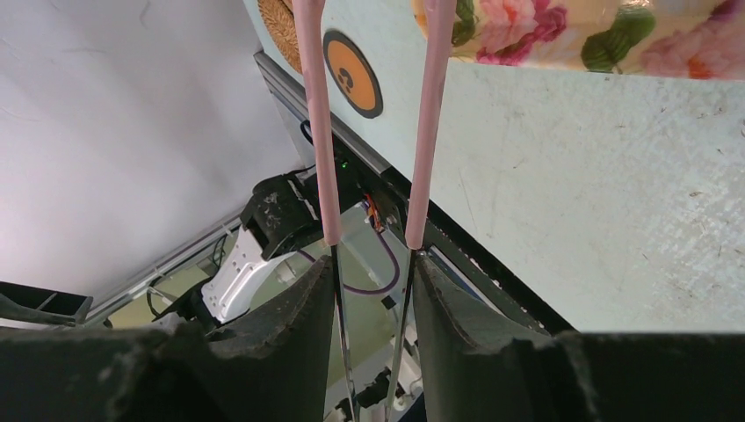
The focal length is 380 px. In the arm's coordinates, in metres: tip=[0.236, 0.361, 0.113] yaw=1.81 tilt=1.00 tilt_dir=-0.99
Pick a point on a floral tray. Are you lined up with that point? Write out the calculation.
Floral tray: at (676, 39)
Where the gripper would land if lowered straight down: (564, 128)
Error right in the picture: about 0.012 m
Error up in the picture: about 0.064 m
Picture right, in the arm's axes = (cos(yaw), sin(yaw)) = (cos(1.81), sin(1.81)) = (-0.237, 0.972)
Picture up, in the arm's axes = (-sin(yaw), cos(yaw)) = (-0.972, -0.237)
Move = error right * picture right + error up * picture up = 0.012 * (-0.237, 0.972) + 0.064 * (-0.972, -0.237) = (-0.065, -0.004) m
Goal = tip + move = (0.236, 0.361) + (-0.065, -0.004) = (0.171, 0.357) m
Length of the move = sqrt((-0.065)^2 + (-0.004)^2) = 0.065 m
Lined up (within 0.02 m)? 0.065 >= 0.02, so no
